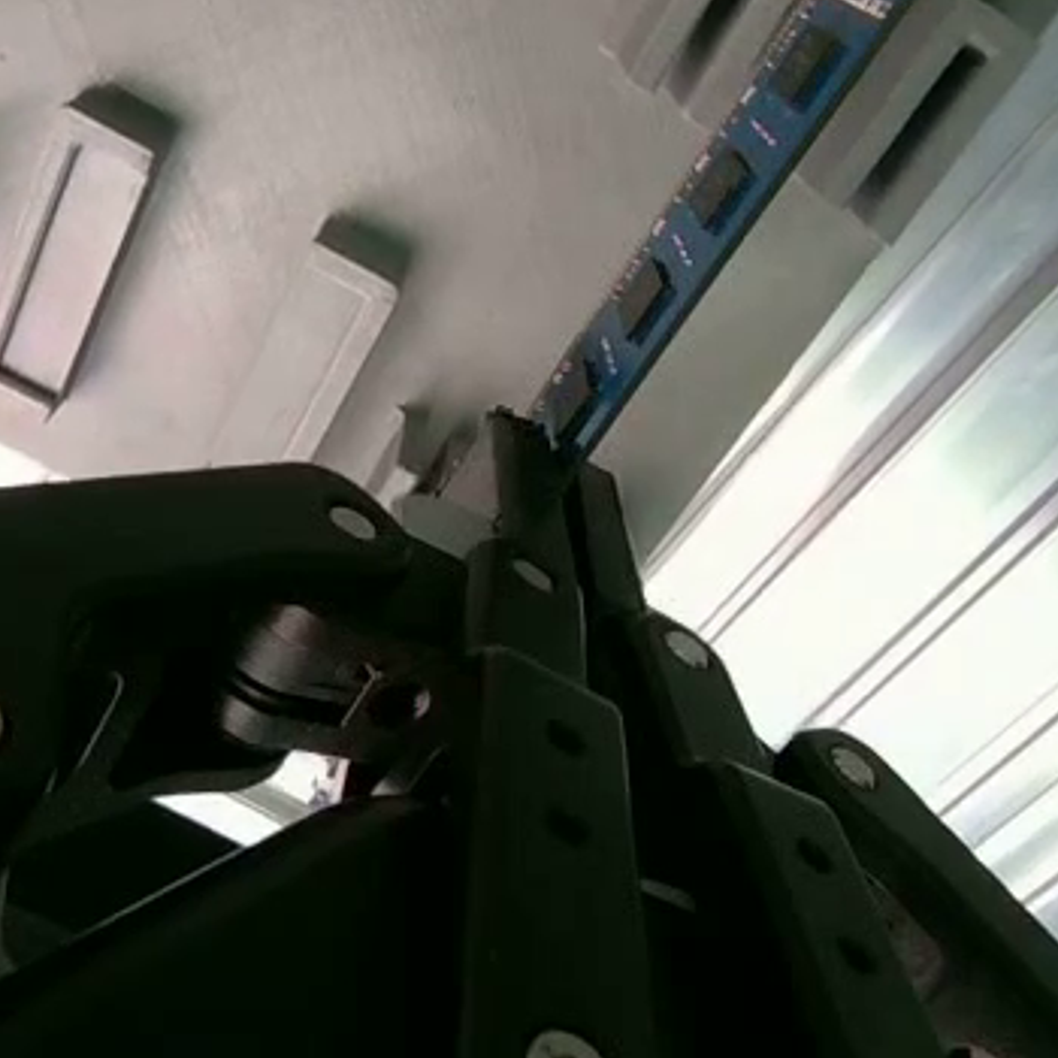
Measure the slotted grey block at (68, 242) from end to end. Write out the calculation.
Physical span ≈ 5.9 cm
Edges: (12, 390), (126, 94)
Span in the image = sqrt((126 - 12)^2 + (390 - 94)^2) = 317 px
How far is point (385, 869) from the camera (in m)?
0.085
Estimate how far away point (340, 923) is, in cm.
7.9
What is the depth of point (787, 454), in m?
0.244
